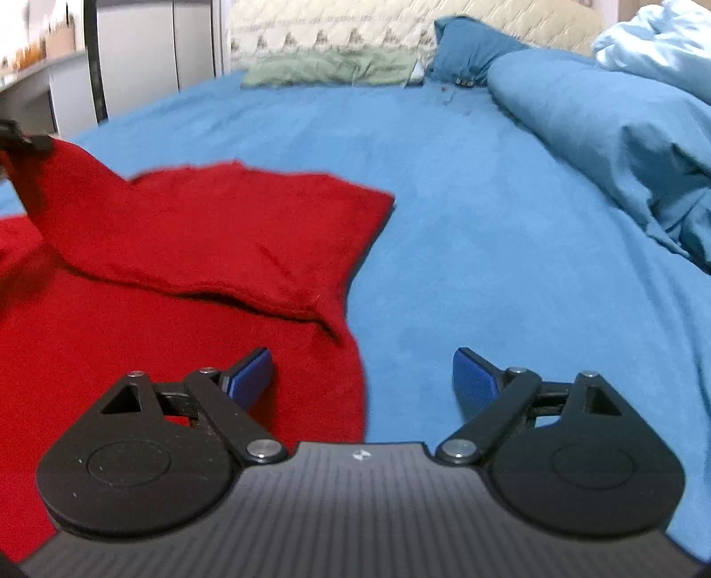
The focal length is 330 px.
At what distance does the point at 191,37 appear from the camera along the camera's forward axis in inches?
47.72

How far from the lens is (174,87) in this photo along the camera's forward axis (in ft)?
4.113

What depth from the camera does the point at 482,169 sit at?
0.384 meters

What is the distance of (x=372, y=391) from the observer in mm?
157

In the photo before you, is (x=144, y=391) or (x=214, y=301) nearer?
(x=144, y=391)

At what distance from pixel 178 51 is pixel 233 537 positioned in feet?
6.185

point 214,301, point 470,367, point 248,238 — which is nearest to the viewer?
point 470,367

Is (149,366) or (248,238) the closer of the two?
(149,366)

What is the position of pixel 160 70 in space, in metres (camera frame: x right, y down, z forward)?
(-0.959, -1.012, 1.122)

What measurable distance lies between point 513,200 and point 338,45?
50.33 inches

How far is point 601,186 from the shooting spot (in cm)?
31.6

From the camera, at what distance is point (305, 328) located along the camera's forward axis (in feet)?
0.604

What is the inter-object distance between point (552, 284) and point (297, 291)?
0.177m

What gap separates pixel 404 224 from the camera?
283 mm

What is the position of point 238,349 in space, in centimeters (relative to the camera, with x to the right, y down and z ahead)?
(-6.8, 3.7, 17.2)

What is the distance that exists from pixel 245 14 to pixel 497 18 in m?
1.146

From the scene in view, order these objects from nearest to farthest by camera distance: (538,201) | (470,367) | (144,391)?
(144,391)
(470,367)
(538,201)

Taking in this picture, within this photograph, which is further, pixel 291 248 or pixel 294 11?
pixel 294 11

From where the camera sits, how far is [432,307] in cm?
20.2

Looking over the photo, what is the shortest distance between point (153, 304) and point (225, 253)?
0.220ft

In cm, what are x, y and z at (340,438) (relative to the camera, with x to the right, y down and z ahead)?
(-0.9, 6.9, 13.6)

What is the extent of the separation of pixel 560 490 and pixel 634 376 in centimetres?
17.1

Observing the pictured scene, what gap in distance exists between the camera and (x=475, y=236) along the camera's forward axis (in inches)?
10.35
